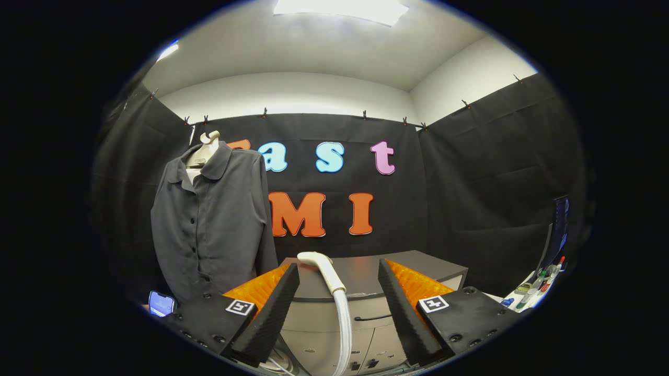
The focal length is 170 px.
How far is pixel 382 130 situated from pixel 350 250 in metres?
1.159

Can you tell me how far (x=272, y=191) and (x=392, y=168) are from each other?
936 mm

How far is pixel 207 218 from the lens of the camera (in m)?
0.377

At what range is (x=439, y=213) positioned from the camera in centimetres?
120.2

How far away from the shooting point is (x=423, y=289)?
9.0cm

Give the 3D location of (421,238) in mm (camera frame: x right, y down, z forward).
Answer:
(682, 419, 1263)

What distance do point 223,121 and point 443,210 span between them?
207.2 centimetres

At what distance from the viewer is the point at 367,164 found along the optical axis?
50.44 inches

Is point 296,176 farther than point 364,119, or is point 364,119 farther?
point 364,119

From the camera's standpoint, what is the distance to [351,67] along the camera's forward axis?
179.3 centimetres

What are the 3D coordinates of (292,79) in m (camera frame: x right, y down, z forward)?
(-0.640, -1.821, 1.768)

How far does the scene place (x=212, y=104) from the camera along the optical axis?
1440 mm

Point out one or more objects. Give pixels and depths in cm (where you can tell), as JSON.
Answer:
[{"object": "dark grey buttoned shirt", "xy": [214, 224], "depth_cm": 37.8}, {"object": "lit screen", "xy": [160, 303]}, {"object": "monitor", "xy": [559, 230]}, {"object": "pale mannequin hanger", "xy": [205, 151]}]

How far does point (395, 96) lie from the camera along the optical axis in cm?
208.4

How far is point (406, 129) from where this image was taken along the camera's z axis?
142.9 cm

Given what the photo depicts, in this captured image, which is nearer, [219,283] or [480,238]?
[219,283]

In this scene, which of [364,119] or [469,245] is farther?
[364,119]

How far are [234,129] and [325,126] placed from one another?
780 mm
